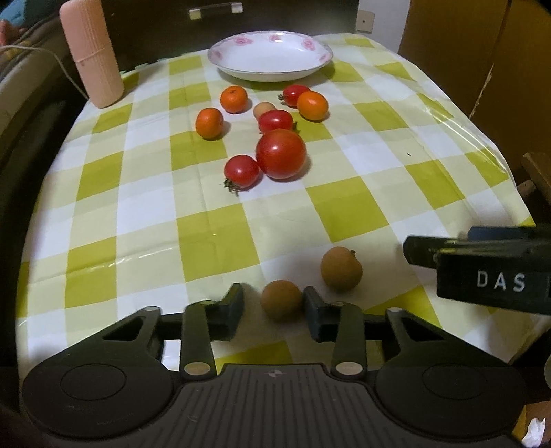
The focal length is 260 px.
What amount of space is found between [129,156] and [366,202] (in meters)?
0.247

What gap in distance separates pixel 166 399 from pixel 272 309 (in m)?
0.106

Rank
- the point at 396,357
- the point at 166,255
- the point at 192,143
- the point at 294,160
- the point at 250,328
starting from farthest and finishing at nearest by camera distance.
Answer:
the point at 192,143, the point at 294,160, the point at 166,255, the point at 250,328, the point at 396,357

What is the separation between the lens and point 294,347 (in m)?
0.155

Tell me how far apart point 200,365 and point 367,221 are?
181mm

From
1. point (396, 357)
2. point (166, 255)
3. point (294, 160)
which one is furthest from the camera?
point (294, 160)

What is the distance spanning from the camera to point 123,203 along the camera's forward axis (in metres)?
0.209

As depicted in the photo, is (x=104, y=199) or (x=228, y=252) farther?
(x=104, y=199)

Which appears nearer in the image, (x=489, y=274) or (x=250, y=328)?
(x=489, y=274)

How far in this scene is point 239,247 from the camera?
0.630 ft

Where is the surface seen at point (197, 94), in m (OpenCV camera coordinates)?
(-0.103, -0.188, 0.301)

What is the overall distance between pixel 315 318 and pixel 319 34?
20.82 inches

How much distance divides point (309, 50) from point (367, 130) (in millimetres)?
200

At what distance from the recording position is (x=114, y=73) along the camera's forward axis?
266mm

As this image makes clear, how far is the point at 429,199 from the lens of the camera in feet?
0.723

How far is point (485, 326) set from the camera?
155 millimetres

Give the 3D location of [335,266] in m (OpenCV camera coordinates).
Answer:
(0.040, 0.021, 0.165)

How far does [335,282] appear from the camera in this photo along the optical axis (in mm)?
167

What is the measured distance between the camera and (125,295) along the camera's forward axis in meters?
0.166

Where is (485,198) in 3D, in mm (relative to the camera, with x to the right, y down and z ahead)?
(242, -41, 221)

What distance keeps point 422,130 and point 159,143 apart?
1.046 ft

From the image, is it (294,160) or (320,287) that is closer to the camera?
(320,287)

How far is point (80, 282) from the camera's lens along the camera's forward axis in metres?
0.167
